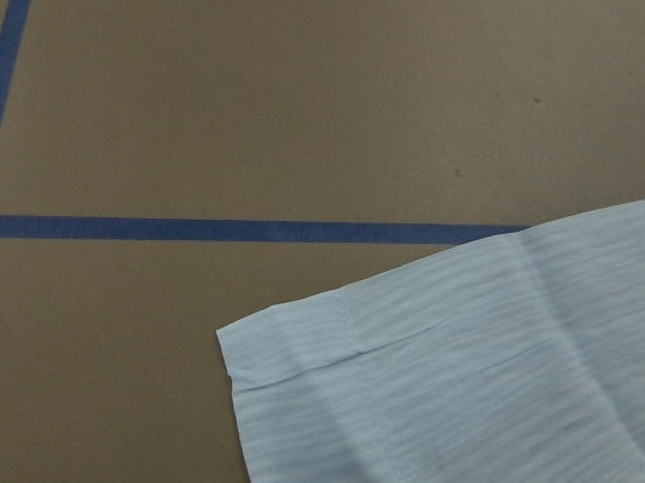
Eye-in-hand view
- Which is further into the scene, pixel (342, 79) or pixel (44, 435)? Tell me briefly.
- Pixel (342, 79) is farther.
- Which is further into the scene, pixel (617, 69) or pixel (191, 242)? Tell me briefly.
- Pixel (617, 69) is farther.
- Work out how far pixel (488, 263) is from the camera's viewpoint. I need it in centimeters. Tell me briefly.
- Close to 23.9 centimetres.
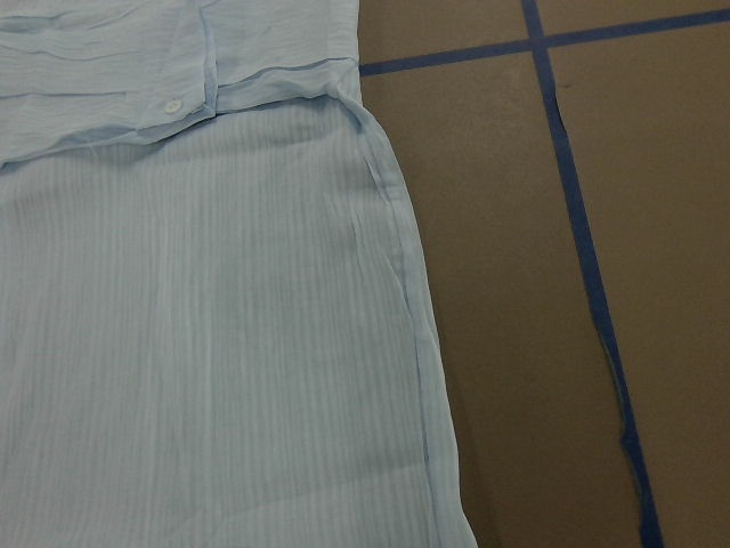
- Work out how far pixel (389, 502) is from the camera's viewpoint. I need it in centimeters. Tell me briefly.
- Close to 26.8 centimetres.
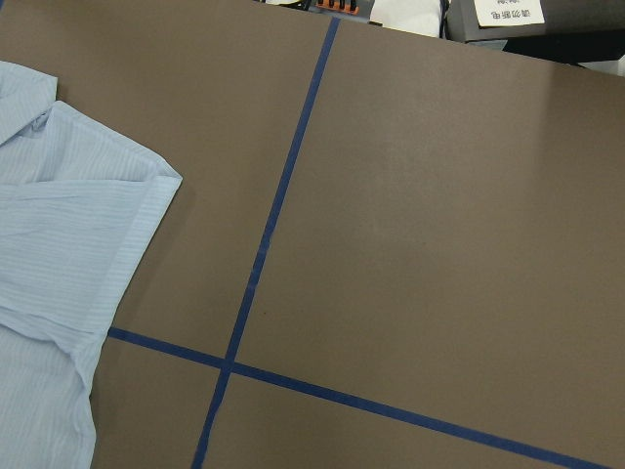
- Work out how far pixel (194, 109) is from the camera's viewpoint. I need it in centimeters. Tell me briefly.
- Close to 50.3 centimetres.
